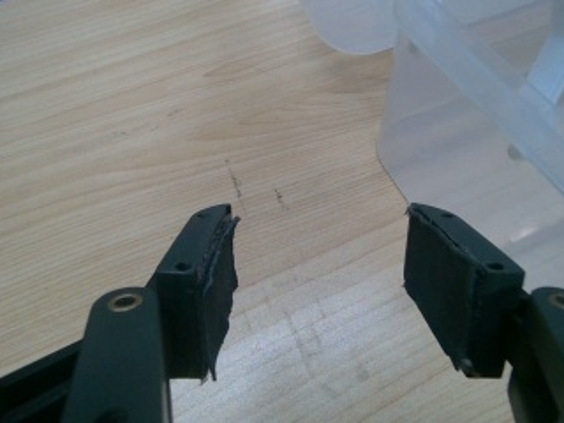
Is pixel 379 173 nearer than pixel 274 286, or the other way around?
pixel 274 286

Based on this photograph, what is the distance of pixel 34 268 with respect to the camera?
0.208 meters

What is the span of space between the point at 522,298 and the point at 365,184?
0.154 meters

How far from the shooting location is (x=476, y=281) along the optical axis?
7.3 centimetres

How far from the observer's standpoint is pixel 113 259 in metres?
0.208

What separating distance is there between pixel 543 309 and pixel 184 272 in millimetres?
64

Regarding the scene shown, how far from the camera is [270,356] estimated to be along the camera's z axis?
17.8 centimetres

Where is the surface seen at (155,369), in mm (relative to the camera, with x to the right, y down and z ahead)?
(-18, 22, 54)

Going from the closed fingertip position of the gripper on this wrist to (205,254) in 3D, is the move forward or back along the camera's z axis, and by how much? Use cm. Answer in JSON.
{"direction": "back", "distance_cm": 3.4}

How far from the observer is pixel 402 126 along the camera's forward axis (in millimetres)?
192

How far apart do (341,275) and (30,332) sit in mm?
159

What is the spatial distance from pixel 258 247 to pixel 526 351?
0.149m

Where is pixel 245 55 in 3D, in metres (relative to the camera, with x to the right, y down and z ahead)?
(-0.027, -0.117, 0.286)

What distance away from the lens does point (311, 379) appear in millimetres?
172

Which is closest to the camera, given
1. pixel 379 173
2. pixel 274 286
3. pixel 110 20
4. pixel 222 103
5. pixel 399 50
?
pixel 399 50

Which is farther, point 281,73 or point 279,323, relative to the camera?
point 281,73

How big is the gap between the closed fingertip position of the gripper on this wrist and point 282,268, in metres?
0.089

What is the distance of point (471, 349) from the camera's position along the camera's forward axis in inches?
3.00

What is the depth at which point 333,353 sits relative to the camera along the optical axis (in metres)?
0.177

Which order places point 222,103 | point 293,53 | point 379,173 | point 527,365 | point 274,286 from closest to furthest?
1. point 527,365
2. point 274,286
3. point 379,173
4. point 222,103
5. point 293,53

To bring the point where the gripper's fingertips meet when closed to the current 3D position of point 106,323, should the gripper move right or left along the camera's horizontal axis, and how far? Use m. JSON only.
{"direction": "left", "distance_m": 0.038}

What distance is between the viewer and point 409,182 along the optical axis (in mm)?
204

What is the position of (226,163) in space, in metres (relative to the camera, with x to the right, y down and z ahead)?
(-0.034, -0.030, 0.237)

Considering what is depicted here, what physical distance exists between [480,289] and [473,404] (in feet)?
0.397

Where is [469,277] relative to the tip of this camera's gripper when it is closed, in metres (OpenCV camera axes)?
(0.028, 0.006, -0.039)

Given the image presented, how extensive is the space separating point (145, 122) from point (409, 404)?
226mm
